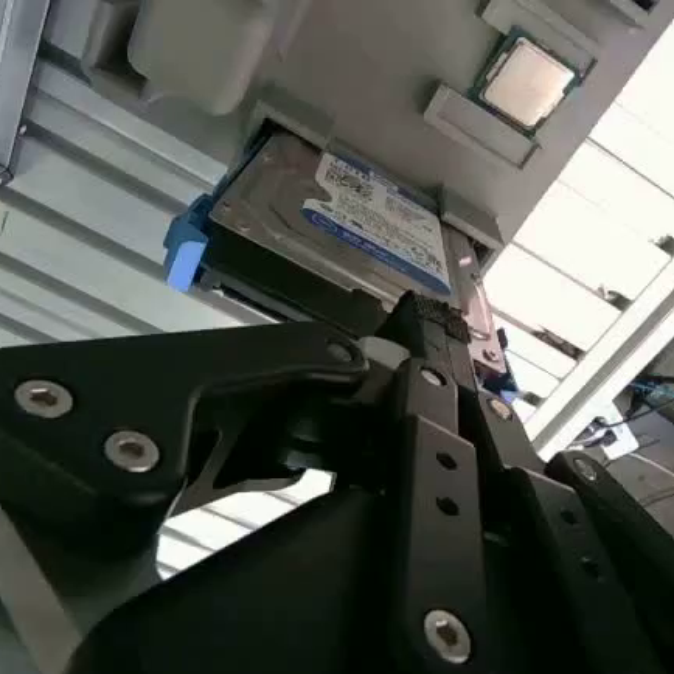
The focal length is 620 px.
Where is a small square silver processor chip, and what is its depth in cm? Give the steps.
Position in the image: (527, 79)
Endpoints: (488, 60), (555, 105)
Apparent size = √((555 - 488)² + (105 - 60)²) = 81 px
Physical size ≈ 3.6 cm
Distance from the camera = focal length × physical size / apparent size = 620 × 3.6 / 81 = 27.6 cm
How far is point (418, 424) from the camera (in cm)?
9.7
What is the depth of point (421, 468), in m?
0.09
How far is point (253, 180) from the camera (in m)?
0.20
